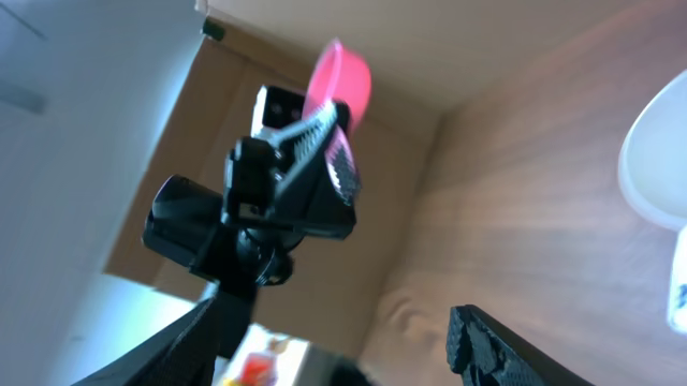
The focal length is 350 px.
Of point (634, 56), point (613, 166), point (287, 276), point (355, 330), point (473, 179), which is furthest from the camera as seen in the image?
point (355, 330)

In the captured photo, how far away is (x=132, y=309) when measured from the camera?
2.140 m

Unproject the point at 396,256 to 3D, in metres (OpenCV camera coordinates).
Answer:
(0.166, 0.188, 1.017)

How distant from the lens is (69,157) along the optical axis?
2093 millimetres

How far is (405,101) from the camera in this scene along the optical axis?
1.083 metres

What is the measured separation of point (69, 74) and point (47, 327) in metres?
1.529

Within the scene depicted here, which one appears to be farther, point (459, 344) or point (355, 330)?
point (355, 330)

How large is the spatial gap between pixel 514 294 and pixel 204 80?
0.914 m

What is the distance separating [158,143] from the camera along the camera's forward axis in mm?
938

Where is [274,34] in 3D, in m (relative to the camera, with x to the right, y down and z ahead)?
(-0.191, -0.459, 1.007)

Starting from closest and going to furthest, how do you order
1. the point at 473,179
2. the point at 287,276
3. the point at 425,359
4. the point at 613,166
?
1. the point at 287,276
2. the point at 613,166
3. the point at 425,359
4. the point at 473,179

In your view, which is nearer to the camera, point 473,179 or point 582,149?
point 582,149

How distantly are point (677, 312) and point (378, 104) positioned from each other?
86.0 centimetres

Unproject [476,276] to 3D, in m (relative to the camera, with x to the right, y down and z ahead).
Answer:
(0.255, 0.157, 0.650)

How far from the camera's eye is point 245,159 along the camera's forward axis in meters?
0.255

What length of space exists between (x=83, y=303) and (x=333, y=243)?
195.3 cm

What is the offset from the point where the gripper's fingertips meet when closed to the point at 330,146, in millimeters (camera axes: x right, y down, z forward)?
(-6, -63, 115)

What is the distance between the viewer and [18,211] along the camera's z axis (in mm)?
2030

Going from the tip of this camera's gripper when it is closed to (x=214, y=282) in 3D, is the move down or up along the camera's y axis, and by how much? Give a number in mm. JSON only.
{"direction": "down", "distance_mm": 47}

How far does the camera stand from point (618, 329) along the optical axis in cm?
38.4

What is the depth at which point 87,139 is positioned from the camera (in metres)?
2.115

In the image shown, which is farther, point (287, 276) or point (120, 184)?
point (120, 184)

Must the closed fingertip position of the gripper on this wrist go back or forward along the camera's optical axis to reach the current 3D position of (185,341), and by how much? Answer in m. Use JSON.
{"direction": "back", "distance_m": 0.022}

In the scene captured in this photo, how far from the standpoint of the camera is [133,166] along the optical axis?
216.5 centimetres

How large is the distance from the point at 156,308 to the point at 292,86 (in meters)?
1.846

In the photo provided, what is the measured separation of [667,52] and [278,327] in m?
0.972

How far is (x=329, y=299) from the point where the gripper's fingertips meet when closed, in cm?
94.3
